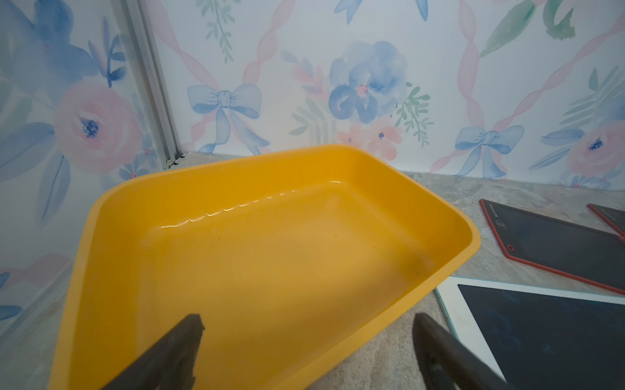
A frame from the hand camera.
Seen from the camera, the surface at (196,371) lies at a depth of 17.2 cm.
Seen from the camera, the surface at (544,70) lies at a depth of 42.1 cm.
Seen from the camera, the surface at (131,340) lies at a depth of 17.8 cm.
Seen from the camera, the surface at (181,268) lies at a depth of 23.9 cm.
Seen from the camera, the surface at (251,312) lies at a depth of 21.1 cm.
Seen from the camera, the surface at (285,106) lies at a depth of 44.1 cm.
